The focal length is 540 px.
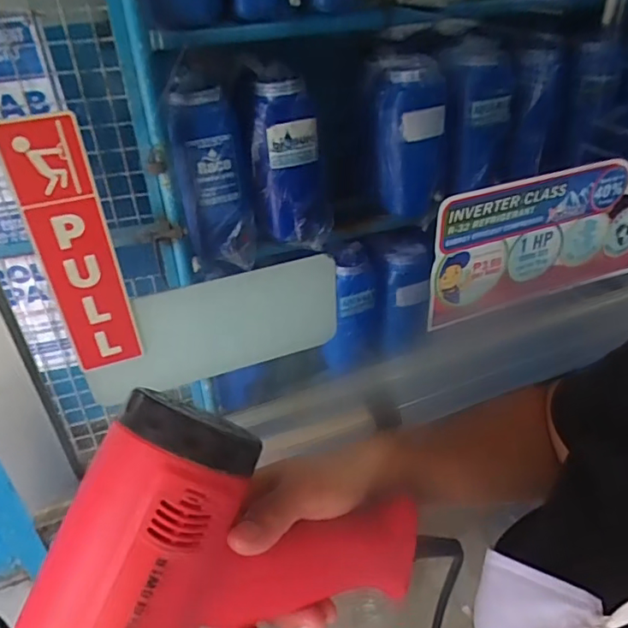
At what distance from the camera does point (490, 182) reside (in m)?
1.748

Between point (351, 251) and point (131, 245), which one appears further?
point (351, 251)

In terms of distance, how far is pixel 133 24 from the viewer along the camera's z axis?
3.646ft

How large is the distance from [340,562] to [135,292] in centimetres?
114.2

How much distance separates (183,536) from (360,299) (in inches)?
58.14

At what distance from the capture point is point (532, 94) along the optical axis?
1584 mm

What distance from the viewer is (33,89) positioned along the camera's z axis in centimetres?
108.2

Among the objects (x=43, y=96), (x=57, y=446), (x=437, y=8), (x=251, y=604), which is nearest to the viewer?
(x=251, y=604)

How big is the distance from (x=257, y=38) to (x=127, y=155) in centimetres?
39.3

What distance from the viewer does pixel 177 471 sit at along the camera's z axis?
232 millimetres

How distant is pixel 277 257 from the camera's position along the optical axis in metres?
1.491

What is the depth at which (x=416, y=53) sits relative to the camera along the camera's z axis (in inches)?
57.32

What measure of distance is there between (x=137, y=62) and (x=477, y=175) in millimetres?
1071

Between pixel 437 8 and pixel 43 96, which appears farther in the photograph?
pixel 437 8

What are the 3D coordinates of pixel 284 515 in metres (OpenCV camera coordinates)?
(-0.015, 0.103, 0.278)

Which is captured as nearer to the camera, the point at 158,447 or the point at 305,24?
the point at 158,447

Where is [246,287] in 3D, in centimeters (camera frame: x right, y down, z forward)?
(-5.6, -2.2, 45.5)

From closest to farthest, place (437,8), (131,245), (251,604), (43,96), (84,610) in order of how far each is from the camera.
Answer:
(84,610) → (251,604) → (43,96) → (131,245) → (437,8)

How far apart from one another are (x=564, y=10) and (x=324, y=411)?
53.42 inches

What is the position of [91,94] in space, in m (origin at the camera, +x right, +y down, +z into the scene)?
(-0.459, -0.454, 1.119)

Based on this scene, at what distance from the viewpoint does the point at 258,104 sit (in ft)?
4.185

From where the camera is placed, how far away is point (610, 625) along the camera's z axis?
216 mm

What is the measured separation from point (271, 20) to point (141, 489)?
47.53 inches
